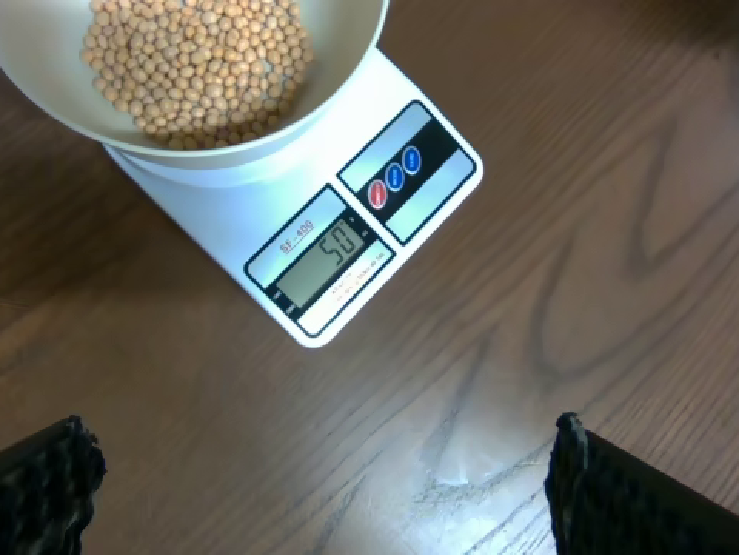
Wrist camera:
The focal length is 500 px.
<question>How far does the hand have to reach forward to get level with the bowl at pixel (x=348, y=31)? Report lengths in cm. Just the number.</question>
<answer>19.1</answer>
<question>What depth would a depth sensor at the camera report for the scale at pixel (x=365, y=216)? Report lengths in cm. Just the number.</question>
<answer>28.0</answer>
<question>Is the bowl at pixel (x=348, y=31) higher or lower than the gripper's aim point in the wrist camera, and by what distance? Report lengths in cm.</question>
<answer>7.3 up</answer>
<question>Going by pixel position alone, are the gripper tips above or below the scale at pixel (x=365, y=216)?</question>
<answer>below</answer>
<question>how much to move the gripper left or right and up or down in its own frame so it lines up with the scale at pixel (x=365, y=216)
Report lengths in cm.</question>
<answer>2.1 right and 2.0 down</answer>
